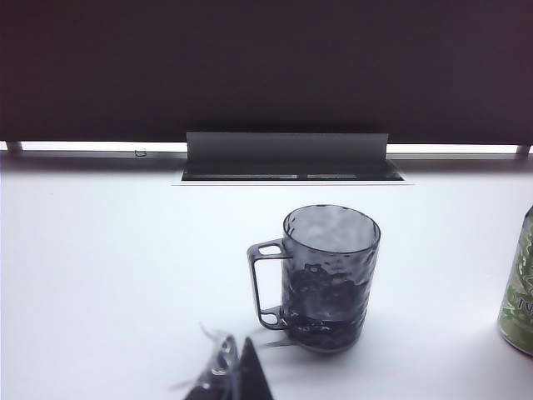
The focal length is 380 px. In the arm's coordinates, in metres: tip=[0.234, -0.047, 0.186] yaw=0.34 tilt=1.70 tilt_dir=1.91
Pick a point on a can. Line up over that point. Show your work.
Can: at (515, 320)
Spot straight below the gripper: below the image
Gap right in the image ≈ 0.207 m
Gap up in the image ≈ 0.179 m
Image right, in the arm's axes = (cos(yaw), sin(yaw)) = (cos(0.34), sin(0.34)) = (0.943, 0.333)
Image up, in the arm's axes = (-sin(yaw), cos(yaw)) = (-0.333, 0.943)
Move = gap right × image right + gap up × image up = 0.207 × (0.943, 0.333) + 0.179 × (-0.333, 0.943) = (0.136, 0.238) m
New position = tip + move = (0.234, -0.047) + (0.136, 0.238) = (0.370, 0.191) m
Length of the move = √(0.136² + 0.238²) = 0.274 m
Lined up before the move (within 0.02 m)? 0.274 ≥ 0.02, so no
